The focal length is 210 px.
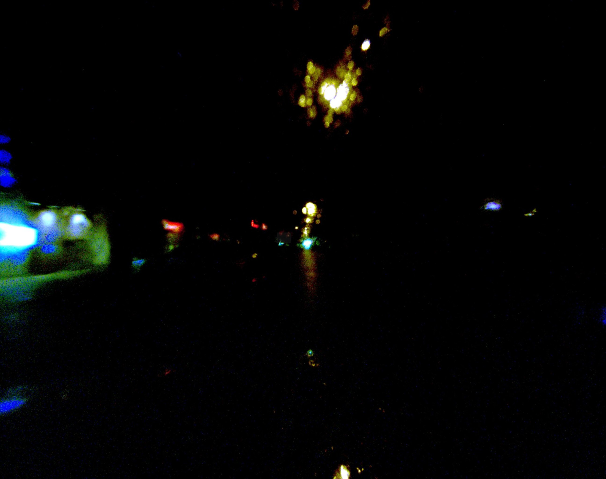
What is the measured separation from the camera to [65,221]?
369 inches

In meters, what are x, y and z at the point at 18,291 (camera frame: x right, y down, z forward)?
(-8.66, 1.51, 6.44)

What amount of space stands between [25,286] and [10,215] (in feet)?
10.2

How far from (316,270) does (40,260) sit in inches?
465

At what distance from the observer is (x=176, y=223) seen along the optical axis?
58.1ft

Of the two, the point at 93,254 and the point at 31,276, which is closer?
the point at 31,276

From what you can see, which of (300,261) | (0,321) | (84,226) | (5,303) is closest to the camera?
(0,321)

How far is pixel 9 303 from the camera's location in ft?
17.5

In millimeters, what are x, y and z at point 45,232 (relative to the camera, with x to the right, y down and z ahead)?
(-10559, -385, 8701)

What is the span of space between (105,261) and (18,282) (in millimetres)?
3064

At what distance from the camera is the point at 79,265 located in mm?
9990

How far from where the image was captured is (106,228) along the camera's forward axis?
1066 cm

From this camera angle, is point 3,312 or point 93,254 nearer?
point 3,312

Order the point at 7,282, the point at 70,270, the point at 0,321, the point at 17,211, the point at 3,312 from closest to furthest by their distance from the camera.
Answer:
1. the point at 0,321
2. the point at 3,312
3. the point at 7,282
4. the point at 17,211
5. the point at 70,270

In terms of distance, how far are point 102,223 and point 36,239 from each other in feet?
7.84

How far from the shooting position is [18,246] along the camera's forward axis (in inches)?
317

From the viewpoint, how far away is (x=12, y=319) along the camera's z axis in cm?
436

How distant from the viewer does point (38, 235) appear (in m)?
8.48

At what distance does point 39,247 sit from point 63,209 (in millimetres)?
1681

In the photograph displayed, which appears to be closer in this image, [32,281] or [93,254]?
[32,281]

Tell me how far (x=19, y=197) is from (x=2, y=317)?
255 inches

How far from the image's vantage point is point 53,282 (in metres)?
7.86

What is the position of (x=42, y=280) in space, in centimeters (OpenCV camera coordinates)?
(-1000, 147, 814)
